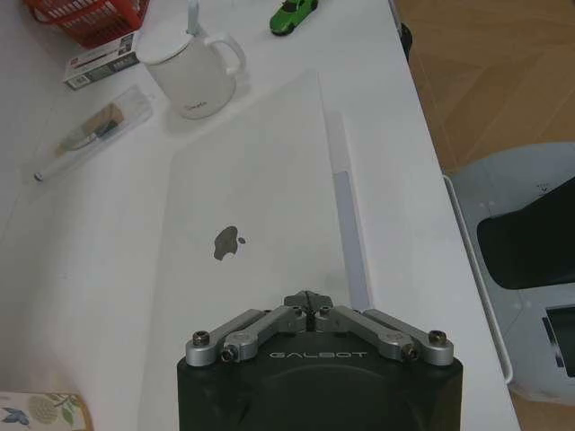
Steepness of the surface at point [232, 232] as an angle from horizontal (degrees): 1
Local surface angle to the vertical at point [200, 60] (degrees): 8
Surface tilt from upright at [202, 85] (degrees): 4
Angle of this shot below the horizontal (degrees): 57
